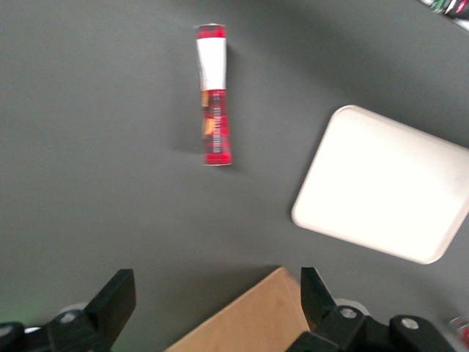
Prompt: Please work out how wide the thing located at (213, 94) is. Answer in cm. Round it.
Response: Approx. 4 centimetres.

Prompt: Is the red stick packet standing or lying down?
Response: It is lying down on the grey surface.

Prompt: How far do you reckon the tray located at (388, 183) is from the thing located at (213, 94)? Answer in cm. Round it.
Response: Approx. 42 centimetres.

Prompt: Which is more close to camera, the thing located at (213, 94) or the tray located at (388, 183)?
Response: The thing located at (213, 94).

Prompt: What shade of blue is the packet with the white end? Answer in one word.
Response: Red

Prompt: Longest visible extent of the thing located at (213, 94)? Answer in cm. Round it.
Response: Approx. 21 centimetres.

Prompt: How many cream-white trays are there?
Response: There is one cream-white tray.

